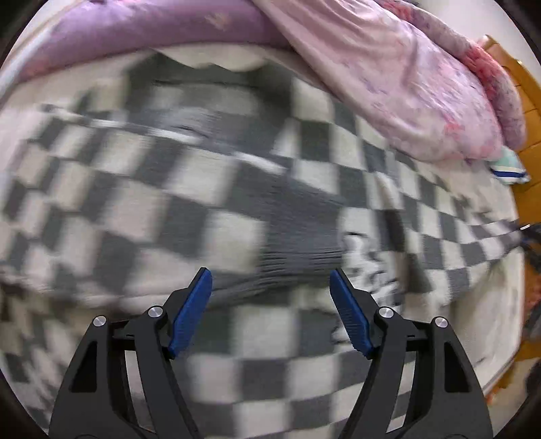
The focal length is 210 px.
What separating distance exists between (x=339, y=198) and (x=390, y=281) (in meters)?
0.101

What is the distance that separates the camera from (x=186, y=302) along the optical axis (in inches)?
3.21

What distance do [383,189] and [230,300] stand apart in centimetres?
19.6

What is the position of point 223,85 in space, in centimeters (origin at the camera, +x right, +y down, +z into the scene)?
(-5.6, -15.4, 20.3)

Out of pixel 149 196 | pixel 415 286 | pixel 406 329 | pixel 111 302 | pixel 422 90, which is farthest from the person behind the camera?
pixel 422 90

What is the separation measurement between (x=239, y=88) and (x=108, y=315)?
0.262 m

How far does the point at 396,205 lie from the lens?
210 mm

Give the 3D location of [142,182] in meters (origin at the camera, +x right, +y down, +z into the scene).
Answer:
(-0.110, -0.030, 0.151)

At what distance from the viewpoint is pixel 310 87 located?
0.699ft

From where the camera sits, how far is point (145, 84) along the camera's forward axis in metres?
0.178

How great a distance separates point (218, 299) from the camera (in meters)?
0.138

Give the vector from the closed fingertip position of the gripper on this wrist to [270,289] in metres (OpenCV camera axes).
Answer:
(-0.001, 0.020, 0.019)

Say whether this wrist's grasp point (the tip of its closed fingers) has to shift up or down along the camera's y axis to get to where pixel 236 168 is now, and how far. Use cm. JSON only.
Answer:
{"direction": "up", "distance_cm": 7.7}

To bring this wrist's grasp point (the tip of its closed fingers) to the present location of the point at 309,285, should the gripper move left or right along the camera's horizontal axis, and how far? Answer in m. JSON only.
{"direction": "right", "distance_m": 0.030}

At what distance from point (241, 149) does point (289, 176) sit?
0.050 metres

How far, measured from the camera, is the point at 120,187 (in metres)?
0.144

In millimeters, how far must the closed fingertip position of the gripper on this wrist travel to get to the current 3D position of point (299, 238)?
47

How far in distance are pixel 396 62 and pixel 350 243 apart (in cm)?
31.3

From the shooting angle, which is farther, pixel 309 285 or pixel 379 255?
pixel 379 255

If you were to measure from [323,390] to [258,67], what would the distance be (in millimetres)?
360

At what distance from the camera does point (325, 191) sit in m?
0.189

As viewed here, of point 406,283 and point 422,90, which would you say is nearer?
point 406,283

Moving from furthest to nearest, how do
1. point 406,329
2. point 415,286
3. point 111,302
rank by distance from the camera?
point 415,286 > point 111,302 > point 406,329

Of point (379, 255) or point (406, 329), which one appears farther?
point (379, 255)

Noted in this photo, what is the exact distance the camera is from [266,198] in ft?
0.566

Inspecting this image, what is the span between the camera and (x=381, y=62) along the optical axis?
0.223 m

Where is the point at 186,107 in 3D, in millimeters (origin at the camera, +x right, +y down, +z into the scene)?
(-90, -115, 183)
